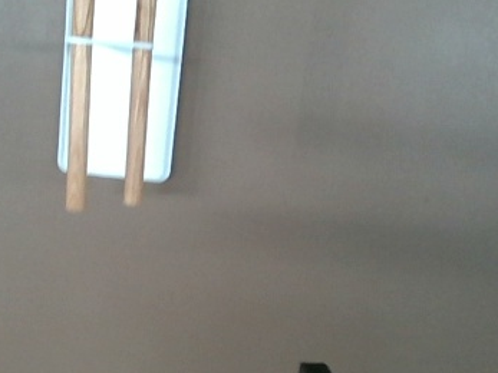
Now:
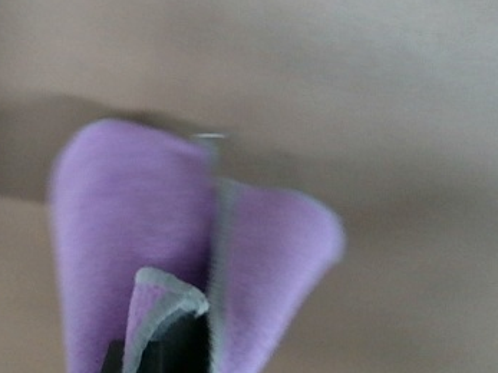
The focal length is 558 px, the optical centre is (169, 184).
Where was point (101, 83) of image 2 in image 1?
[273, 48]
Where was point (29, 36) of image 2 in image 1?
[221, 22]
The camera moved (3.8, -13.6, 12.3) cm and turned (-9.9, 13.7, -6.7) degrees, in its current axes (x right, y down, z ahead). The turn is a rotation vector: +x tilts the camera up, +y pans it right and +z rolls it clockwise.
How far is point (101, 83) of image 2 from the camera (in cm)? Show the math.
Same point in image 1: (273, 48)
Lens distortion: small
With the camera's turn undone = (273, 48) rotated by (9.9, -13.7, 6.7) degrees = (162, -50)
Disparity in y = -50 - 83 = -133 px
Pixels from centre = -50 - 184 = -234 px
Depth = (focal length · move down - pixels from centre · move ahead) / disparity = (558 · (-13.6) - (-234) · 12.3) / (-133) = (-7588.8 - (-2878.2)) / (-133) = -4710.6 / (-133) = 35.4 cm
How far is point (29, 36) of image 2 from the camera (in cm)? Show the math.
Same point in image 1: (221, 22)
Lens distortion: small
With the camera's turn undone = (221, 22) rotated by (9.9, -13.7, 6.7) degrees = (112, -90)
Disparity in y = -90 - 36 = -126 px
Pixels from centre = -90 - 184 = -274 px
Depth = (focal length · move down - pixels from centre · move ahead) / disparity = (558 · (-13.6) - (-274) · 12.3) / (-126) = (-7588.8 - (-3370.2)) / (-126) = -4218.6 / (-126) = 33.5 cm
